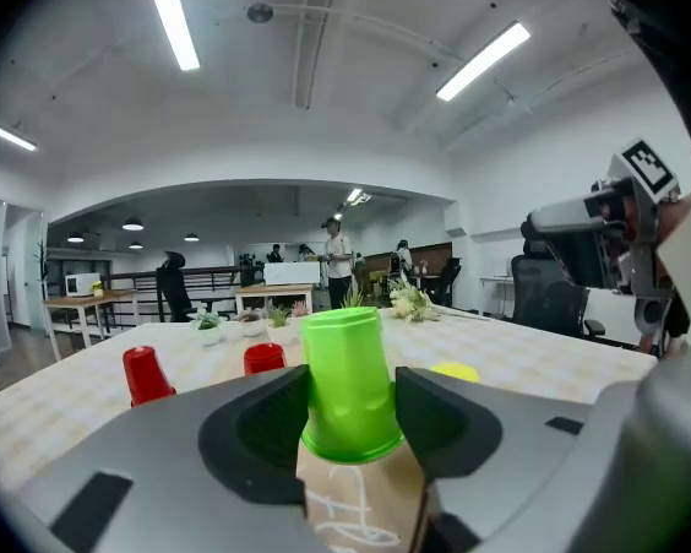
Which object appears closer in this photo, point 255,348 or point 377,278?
point 255,348

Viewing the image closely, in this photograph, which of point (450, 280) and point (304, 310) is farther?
point (450, 280)

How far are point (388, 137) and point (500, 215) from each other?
220.9 cm

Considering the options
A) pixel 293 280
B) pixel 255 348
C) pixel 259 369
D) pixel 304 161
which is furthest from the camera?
pixel 304 161

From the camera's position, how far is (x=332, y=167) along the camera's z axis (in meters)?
2.432

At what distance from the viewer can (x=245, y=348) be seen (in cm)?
38.4

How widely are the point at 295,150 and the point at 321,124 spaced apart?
25.13 inches

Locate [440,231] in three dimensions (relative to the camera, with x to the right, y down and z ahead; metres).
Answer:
(2.061, -0.996, 3.695)

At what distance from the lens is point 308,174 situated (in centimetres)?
234.8

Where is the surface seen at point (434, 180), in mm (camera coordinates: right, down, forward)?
(1551, -1689, 2852)

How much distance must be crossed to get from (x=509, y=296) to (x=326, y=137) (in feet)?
11.897

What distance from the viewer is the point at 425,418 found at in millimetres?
77

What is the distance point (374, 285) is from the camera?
557.1 cm

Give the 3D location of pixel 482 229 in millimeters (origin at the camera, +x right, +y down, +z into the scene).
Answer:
(2327, -807, 2678)

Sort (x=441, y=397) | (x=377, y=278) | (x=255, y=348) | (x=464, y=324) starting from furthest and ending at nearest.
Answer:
(x=377, y=278) > (x=464, y=324) > (x=255, y=348) > (x=441, y=397)

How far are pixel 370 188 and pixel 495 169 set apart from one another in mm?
2094

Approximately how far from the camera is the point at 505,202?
2.192 meters

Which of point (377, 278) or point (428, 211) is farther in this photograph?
point (377, 278)

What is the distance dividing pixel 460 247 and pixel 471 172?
140.6 cm

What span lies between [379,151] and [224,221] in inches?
205.75

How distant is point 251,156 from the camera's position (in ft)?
7.044

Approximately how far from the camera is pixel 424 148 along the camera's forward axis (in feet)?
9.288

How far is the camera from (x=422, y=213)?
13.822 ft
